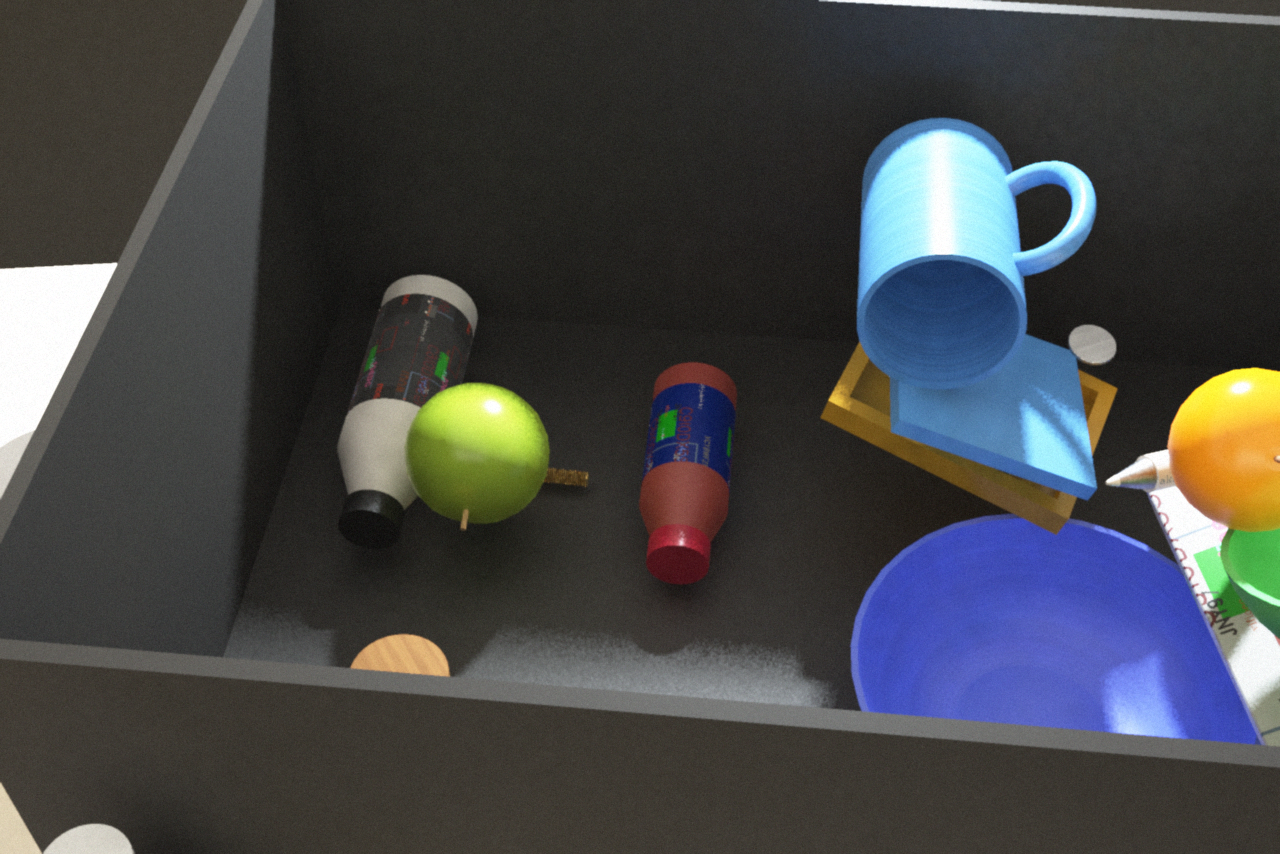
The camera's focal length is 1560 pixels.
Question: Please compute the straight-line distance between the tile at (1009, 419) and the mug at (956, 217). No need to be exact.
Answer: 10 centimetres

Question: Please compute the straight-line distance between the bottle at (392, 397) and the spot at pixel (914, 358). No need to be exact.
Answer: 26 centimetres

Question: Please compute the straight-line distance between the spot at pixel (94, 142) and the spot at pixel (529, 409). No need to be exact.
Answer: 204 centimetres

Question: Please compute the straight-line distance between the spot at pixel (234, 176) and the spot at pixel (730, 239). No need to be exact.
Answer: 27 centimetres

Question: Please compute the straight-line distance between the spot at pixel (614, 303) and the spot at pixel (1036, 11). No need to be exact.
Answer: 28 centimetres

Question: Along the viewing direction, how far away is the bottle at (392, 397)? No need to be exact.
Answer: 78 centimetres

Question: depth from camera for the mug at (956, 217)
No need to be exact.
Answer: 67 centimetres

